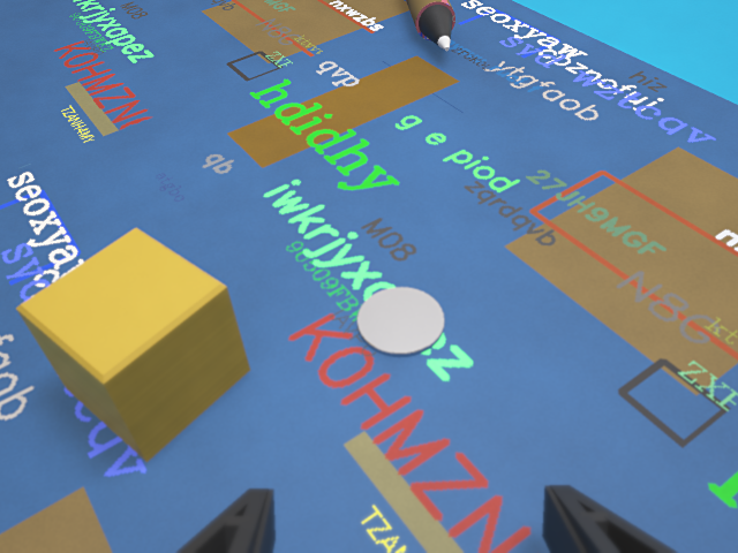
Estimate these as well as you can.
Which sits further from the lens, the coin near <400, 322> or pixel <727, 499>? -> coin near <400, 322>
What distance is the block near <140, 339> from the camera at, in centimetres? Digits only. -> 14.4
Pixel <305, 495> closer than pixel <346, 46>? Reply YES or NO. -> YES
Depth estimate for pixel <272, 78>, please. (Unit: centimetres) Digits only. -> 28.5
Compared to pixel <358, 492>, how much farther from the lens is pixel <612, 332>, in centimetres? Digits only. -> 2.9
Give me the depth of pixel <253, 441>. (Unit: centimetres) Digits only. -> 16.5
Roughly how far is the coin near <400, 322> from the block near <140, 339> in the actual scene, in centimetres? Digits only. -> 7.1
